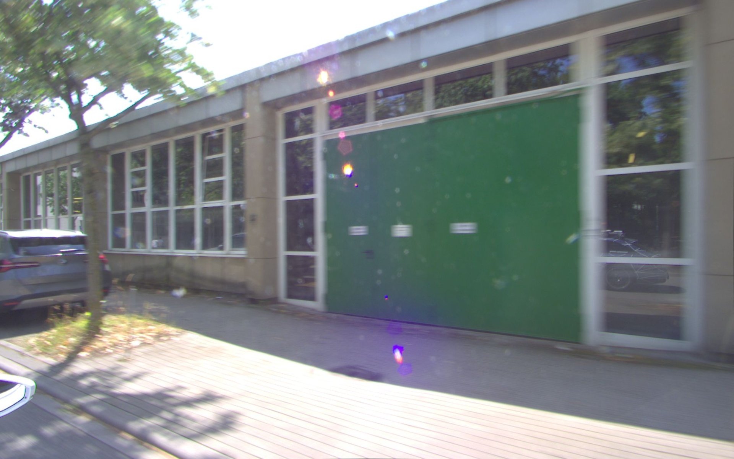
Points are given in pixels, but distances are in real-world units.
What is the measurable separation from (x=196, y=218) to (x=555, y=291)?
9.45 m

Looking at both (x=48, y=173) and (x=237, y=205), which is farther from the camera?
(x=48, y=173)

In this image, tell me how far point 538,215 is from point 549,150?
923mm

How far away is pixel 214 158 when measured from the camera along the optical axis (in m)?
9.70

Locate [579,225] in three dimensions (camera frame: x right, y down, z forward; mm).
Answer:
(2986, -146, 5283)

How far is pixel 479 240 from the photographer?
236 inches

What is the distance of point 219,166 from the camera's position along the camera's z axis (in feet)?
31.8

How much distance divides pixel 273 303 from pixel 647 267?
6.65 metres

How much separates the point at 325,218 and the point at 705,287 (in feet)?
19.3

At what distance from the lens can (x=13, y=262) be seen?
6078 millimetres

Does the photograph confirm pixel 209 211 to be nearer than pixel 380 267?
No

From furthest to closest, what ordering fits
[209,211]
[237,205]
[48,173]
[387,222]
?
[48,173], [209,211], [237,205], [387,222]

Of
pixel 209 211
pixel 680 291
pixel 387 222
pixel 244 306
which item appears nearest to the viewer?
pixel 680 291

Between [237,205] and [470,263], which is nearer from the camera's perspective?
[470,263]

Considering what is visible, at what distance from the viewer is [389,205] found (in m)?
6.86

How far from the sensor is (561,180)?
5377 millimetres

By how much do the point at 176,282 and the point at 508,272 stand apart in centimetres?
859

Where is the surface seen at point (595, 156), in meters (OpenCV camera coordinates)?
(3.12, -1.05, 5.14)

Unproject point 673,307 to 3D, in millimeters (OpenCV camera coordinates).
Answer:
(3975, 886, 4876)

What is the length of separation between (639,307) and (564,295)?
0.96 metres

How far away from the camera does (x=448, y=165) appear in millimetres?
6267

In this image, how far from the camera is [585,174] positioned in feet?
17.1

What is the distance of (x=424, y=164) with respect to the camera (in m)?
6.46
